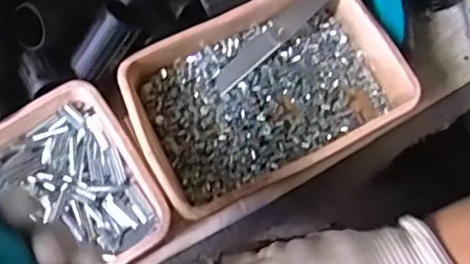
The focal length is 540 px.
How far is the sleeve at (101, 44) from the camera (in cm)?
41.7
